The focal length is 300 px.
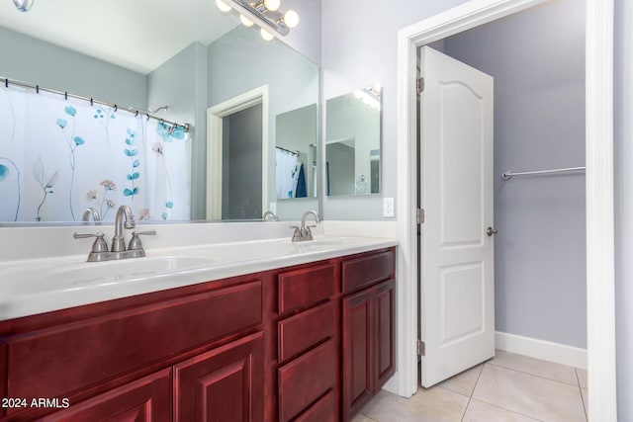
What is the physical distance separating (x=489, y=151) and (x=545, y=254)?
829mm

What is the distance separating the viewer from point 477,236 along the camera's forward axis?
1.98 meters

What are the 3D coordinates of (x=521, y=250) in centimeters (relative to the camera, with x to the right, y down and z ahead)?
(150, 29, 221)

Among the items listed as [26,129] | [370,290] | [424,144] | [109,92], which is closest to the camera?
[26,129]

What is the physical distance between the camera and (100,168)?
1.11 meters

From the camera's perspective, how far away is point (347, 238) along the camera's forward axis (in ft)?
5.88

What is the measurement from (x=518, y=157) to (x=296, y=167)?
64.8 inches

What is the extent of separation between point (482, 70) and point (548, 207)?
3.81 feet

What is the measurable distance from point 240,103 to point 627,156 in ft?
5.54

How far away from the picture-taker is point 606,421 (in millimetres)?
1176

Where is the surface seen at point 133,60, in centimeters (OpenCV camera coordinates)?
(-72, -59, 119)

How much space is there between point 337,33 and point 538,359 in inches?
103

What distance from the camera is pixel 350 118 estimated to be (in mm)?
1933

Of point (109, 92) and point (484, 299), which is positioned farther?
point (484, 299)

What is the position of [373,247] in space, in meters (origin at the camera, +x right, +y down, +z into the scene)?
(0.27, 0.17, 1.45)

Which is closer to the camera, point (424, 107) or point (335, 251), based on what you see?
point (335, 251)

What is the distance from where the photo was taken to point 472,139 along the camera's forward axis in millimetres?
1960

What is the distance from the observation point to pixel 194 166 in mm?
1394

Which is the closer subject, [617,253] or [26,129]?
[26,129]

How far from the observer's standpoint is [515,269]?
2236mm

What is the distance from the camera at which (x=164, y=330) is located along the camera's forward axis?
675 millimetres

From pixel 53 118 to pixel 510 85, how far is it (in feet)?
8.91

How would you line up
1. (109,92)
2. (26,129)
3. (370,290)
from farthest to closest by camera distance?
(370,290), (109,92), (26,129)
